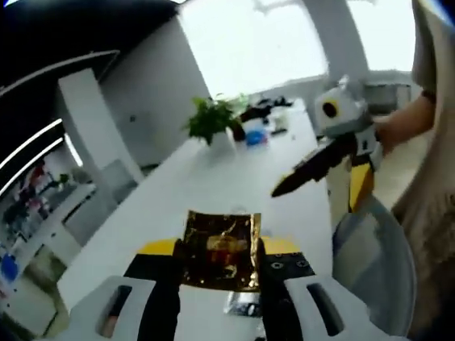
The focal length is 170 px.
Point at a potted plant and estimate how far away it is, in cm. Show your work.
Location: (214, 117)
Edges: (192, 116), (230, 126)
Size in the image = √((230 − 192)² + (126 − 116)²) = 39 px
True size ≈ 24.7 cm
Depth = focal length × true size / size in the image = 170 × 24.7 / 39 = 107.7 cm
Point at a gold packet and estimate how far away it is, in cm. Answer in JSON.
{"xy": [221, 242], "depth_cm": 12.0}
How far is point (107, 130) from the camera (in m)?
2.35
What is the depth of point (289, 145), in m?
0.84
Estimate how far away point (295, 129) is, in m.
0.97
